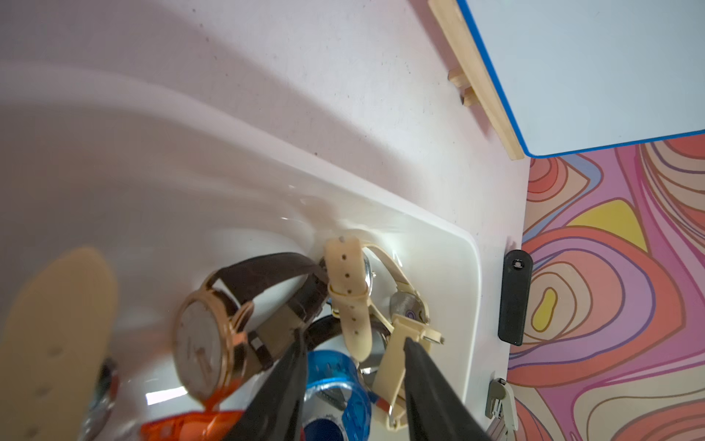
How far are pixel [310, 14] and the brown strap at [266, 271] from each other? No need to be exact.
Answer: ~13 cm
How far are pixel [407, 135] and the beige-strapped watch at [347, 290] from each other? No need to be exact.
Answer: ~15 cm
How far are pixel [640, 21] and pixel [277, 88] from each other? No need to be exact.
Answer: ~24 cm
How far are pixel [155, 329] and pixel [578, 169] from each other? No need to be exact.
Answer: ~69 cm
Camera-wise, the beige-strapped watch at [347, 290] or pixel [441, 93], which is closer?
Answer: The beige-strapped watch at [347, 290]
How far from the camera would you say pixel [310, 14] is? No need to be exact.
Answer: ~14 cm
